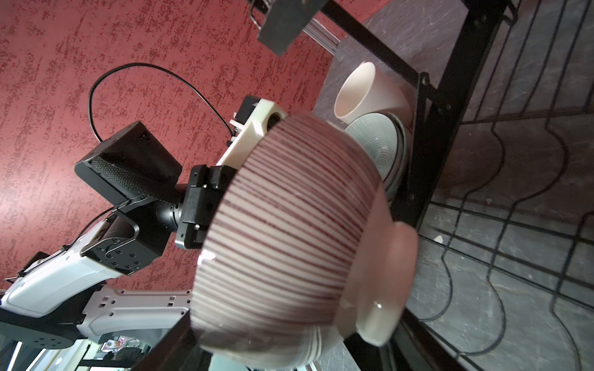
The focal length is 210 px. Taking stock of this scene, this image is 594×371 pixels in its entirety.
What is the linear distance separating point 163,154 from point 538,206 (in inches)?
13.50

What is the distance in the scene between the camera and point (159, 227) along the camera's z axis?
24.2cm

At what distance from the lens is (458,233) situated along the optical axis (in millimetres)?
220

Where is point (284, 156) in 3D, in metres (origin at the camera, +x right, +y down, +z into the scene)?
(-0.003, -0.007, 0.067)

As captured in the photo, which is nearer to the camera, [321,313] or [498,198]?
[321,313]

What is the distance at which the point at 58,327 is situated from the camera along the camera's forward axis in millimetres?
301

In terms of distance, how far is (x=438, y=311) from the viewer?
0.212 metres

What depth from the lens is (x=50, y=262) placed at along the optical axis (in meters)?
0.251

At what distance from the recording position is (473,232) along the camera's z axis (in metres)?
0.208

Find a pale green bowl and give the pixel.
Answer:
(379, 151)

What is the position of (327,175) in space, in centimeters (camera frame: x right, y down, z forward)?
(1.1, -0.1, 6.7)

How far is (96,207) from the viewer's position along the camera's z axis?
57.3 centimetres

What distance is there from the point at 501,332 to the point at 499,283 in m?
0.036

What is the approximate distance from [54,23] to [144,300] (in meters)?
0.651

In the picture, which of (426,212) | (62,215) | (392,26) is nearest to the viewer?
(426,212)

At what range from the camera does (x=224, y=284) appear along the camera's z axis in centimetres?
6.0

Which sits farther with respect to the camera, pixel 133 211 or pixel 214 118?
pixel 214 118

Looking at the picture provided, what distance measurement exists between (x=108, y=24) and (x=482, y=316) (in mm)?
885
